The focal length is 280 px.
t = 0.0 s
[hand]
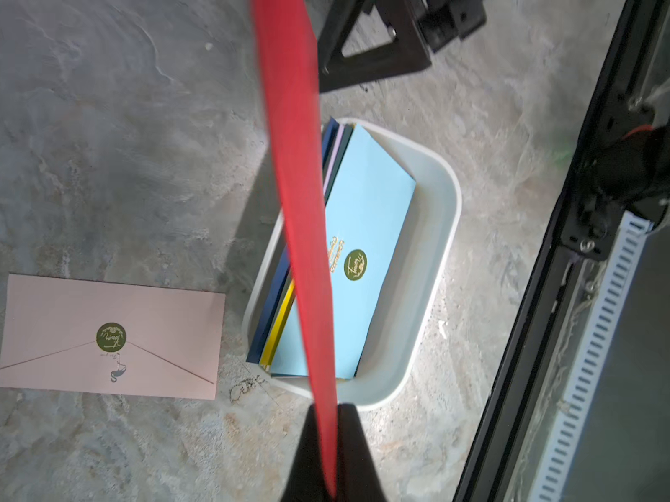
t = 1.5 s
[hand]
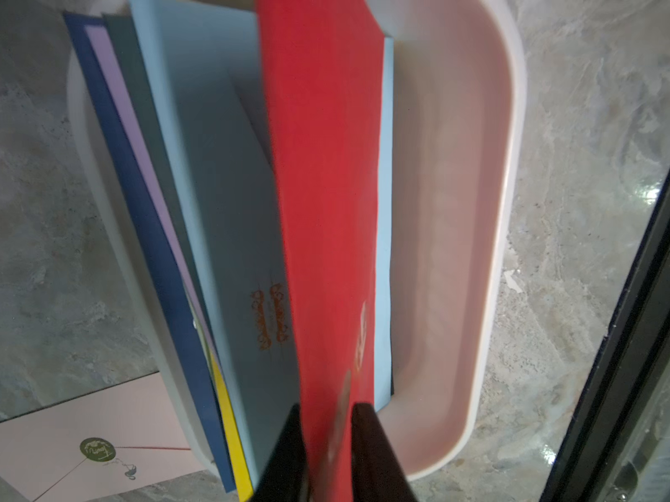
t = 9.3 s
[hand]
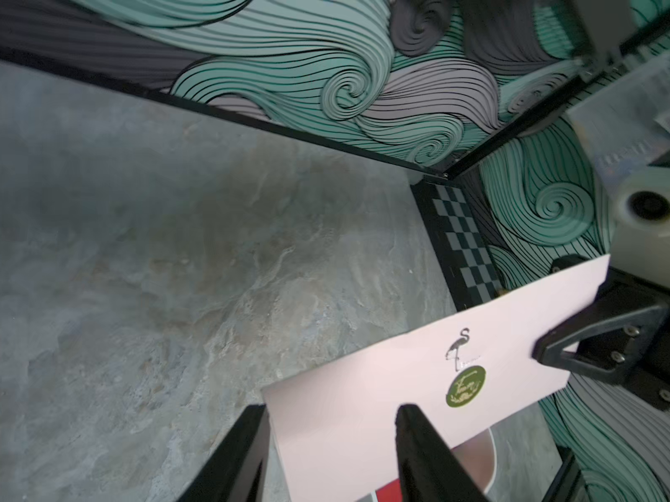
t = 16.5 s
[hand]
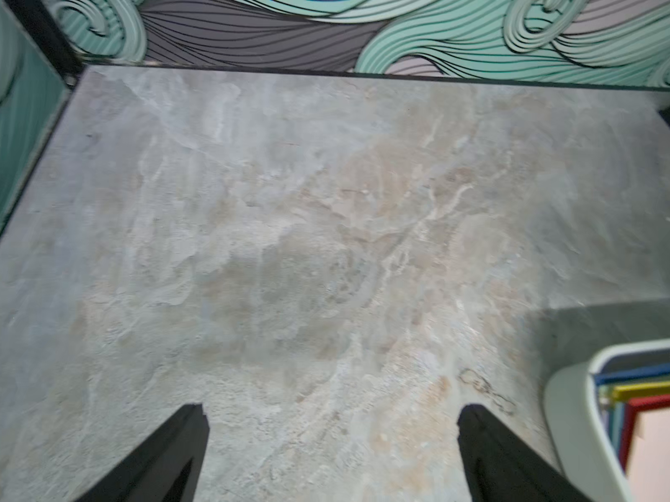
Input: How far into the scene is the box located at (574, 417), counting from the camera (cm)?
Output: 22.5 cm
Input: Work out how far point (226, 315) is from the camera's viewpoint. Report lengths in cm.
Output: 28.6 cm
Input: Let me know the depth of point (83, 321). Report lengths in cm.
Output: 27.1 cm
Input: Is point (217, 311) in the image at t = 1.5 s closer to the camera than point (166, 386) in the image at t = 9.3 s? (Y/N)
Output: Y
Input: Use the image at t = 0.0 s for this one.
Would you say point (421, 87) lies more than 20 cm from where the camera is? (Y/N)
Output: Y
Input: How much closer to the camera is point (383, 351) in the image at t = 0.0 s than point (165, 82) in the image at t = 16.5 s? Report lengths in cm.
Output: 10.9 cm
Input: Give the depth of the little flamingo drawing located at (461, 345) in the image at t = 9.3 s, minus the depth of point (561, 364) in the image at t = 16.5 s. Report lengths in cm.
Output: -12.2 cm
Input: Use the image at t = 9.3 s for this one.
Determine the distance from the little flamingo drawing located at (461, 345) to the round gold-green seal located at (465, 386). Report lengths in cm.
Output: 3.6 cm
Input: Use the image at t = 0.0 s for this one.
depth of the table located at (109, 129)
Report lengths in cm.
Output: 30.7 cm
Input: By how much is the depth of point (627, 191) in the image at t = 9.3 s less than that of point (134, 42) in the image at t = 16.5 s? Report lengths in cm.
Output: 25.7 cm
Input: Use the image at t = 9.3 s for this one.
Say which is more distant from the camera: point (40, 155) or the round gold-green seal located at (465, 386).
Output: point (40, 155)
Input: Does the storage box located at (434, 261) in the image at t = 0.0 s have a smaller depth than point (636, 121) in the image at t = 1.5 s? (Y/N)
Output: N
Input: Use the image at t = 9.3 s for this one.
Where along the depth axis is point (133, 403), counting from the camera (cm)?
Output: 24.9 cm
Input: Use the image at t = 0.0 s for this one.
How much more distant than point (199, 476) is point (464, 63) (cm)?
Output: 4.6 cm
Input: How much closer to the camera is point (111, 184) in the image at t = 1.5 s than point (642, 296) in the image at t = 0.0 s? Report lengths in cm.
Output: 26.1 cm
